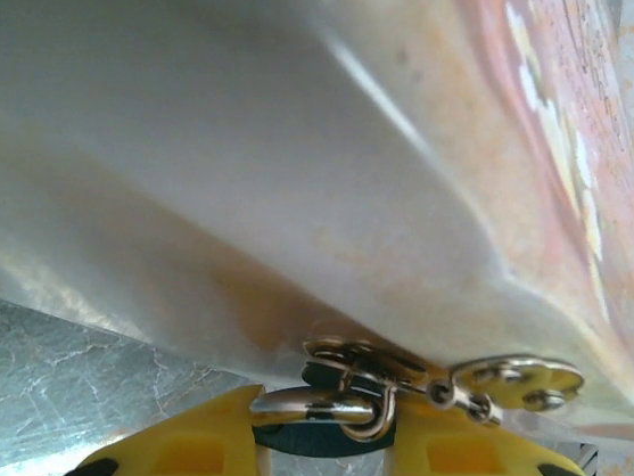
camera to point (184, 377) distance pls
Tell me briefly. Close to 15.7 cm.
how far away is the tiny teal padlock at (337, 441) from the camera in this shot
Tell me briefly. Depth: 7.8 cm.
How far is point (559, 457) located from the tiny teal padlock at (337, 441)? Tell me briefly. It's about 3.5 cm.
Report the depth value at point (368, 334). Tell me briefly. Maybe 6.7 cm.
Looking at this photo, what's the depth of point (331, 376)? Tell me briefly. That's 7.2 cm.
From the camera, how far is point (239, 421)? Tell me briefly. That's 7.5 cm.
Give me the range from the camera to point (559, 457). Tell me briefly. 6.3 cm or so.
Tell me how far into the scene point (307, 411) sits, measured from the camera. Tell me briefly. Roughly 6.9 cm.
